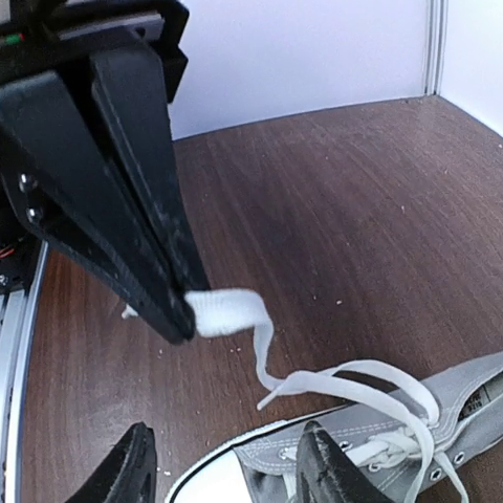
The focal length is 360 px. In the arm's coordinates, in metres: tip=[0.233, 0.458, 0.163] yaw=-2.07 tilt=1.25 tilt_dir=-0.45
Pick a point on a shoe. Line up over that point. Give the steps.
Shoe: pixel (408, 437)
Where the gripper would land: (250, 490)
Error right in the picture ≈ 0.082 m
Error up in the picture ≈ 0.011 m
Picture right, in the arm's axes = (cos(yaw), sin(yaw)) = (cos(-2.07), sin(-2.07)) = (-0.479, -0.878)
Picture up, in the arm's axes = (-sin(yaw), cos(yaw)) = (0.878, -0.479)
Move = error right × picture right + error up × picture up = 0.082 × (-0.479, -0.878) + 0.011 × (0.878, -0.479) = (-0.030, -0.077) m
Target = tip + move = (0.233, 0.458) + (-0.030, -0.077) = (0.203, 0.381) m
Distance to move = √((-0.030)² + (-0.077)²) = 0.083 m
Already lined up (within 0.02 m)? 0.083 ≥ 0.02, so no
